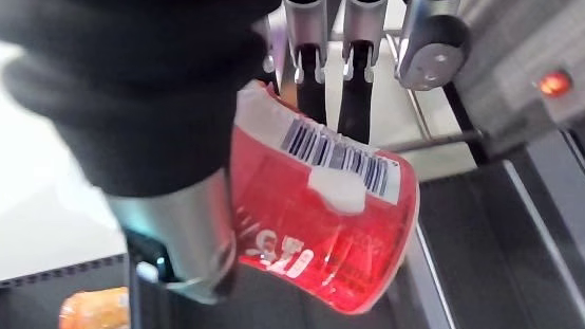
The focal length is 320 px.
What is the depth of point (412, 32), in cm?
11.4
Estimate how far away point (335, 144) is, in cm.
10.9
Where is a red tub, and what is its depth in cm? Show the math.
Location: (321, 214)
Endpoints: (272, 274), (341, 137)
Apparent span = √((341 - 272)² + (274 - 137)²) = 153 px
True span ≈ 5.0 cm
Depth = focal length × true span / apparent span = 320 × 5.0 / 153 = 10.5 cm
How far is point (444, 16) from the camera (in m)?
0.11
